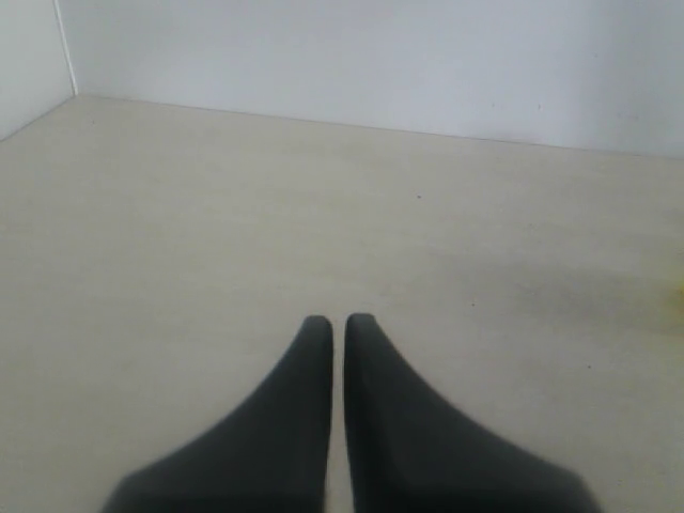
Work out how far the spot at pixel (466, 353) is from the camera's viewpoint.

14.2 inches

Depth of the spot at pixel (635, 95) from the viewer?

23.4 inches

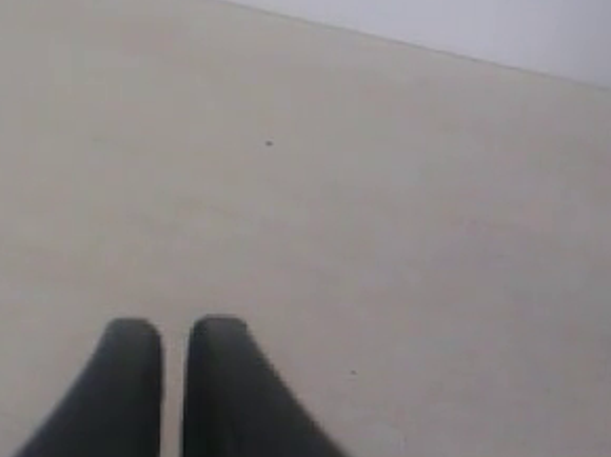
Work out how far the spot at pixel (199, 428) is from the camera's viewpoint.

3.9 inches

Depth of the spot at pixel (609, 388) from the viewer?

17.5 inches

